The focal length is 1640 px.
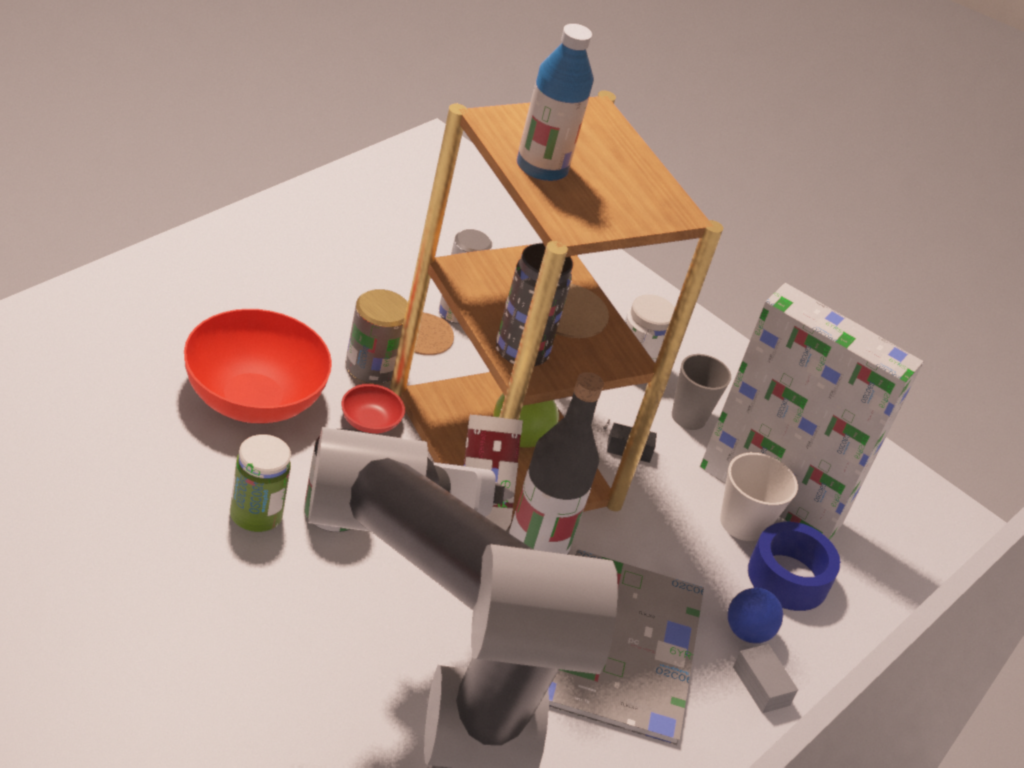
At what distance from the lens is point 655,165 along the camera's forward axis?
6.153ft

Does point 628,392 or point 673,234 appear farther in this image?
point 628,392

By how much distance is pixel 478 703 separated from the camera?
1.472 meters

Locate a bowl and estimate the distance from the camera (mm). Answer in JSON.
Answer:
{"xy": [257, 364], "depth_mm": 2154}

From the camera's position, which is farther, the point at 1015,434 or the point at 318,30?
the point at 318,30

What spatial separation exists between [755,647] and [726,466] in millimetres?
305

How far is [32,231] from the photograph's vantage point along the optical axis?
331.8 centimetres

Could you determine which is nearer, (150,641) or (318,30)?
(150,641)

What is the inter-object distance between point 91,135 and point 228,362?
163.9cm

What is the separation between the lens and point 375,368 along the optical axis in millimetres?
2158

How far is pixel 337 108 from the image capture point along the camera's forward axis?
3868mm

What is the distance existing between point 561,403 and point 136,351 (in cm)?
56.8

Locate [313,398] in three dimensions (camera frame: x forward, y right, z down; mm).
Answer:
(2052, -248, 18)

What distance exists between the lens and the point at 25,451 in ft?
6.462

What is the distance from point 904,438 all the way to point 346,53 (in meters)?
1.668

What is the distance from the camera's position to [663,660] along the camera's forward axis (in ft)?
6.294

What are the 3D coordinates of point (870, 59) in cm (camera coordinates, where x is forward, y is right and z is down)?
(459.0, 100.3, -90.8)

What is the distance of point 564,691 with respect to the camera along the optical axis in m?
1.855
